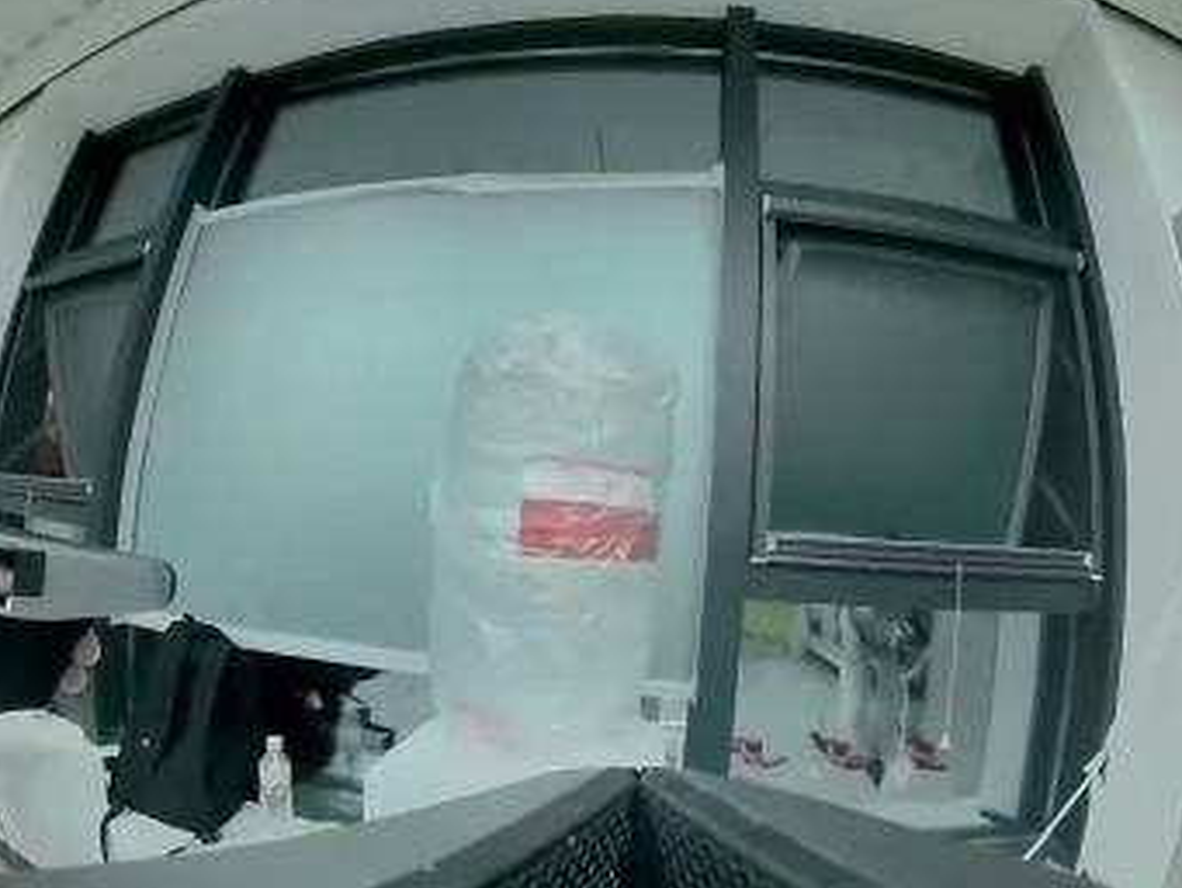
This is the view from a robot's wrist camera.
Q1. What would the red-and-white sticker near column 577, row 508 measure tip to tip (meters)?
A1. Approx. 0.145 m.

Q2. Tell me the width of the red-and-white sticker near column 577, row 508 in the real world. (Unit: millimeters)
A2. Approx. 96 mm.

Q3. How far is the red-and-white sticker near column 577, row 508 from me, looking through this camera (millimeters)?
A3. Approx. 511 mm.

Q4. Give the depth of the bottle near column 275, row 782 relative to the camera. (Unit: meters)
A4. Approx. 0.970 m.

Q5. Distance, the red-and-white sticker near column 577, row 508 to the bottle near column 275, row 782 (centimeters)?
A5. Approx. 106.7 cm.

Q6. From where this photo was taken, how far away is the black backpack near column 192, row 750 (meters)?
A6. Approx. 0.912 m.

